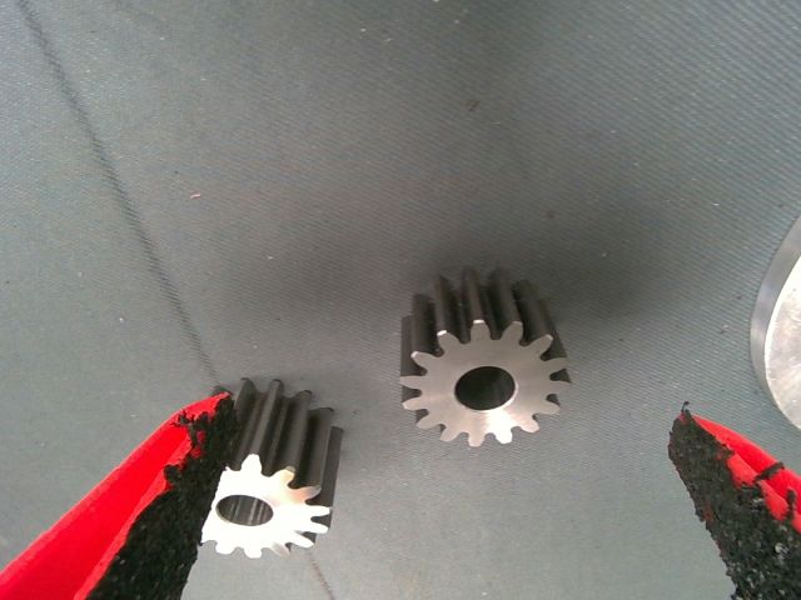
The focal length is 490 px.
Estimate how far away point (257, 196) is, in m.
0.120
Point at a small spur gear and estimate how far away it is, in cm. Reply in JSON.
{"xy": [484, 363], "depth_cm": 11.8}
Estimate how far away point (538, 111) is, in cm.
11.1
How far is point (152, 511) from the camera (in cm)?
6.7
